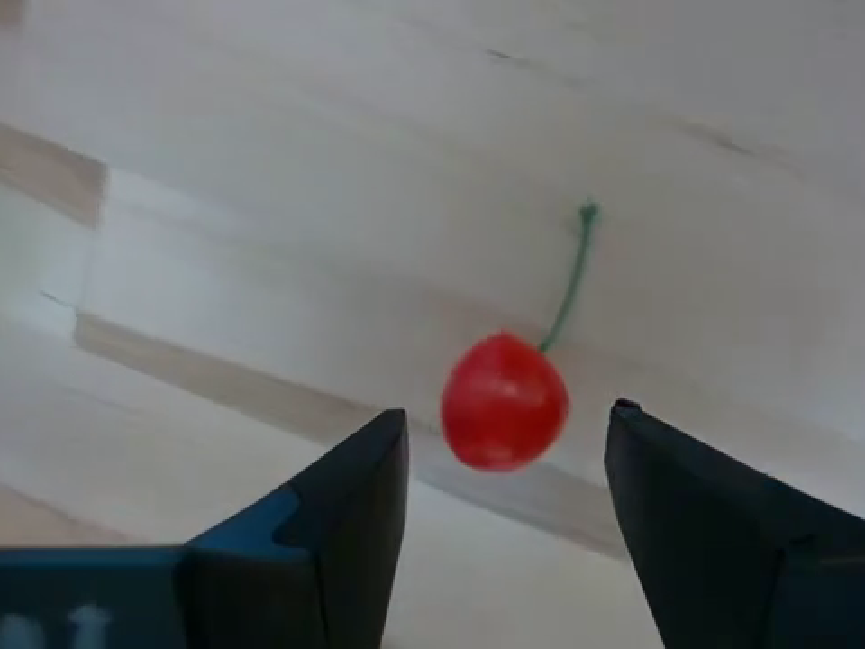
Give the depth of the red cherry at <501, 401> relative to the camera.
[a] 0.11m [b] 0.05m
a
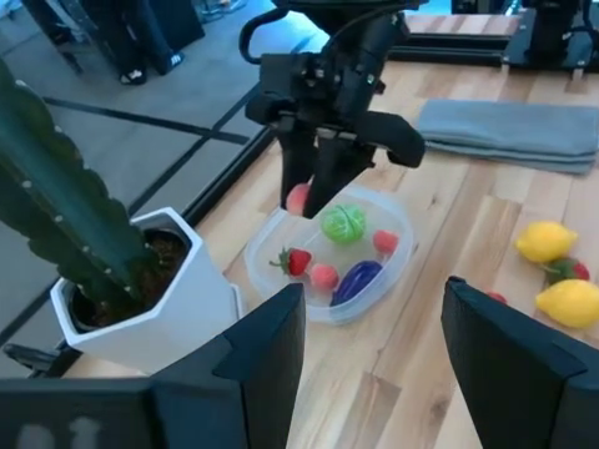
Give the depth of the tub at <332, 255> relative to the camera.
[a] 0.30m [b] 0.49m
b
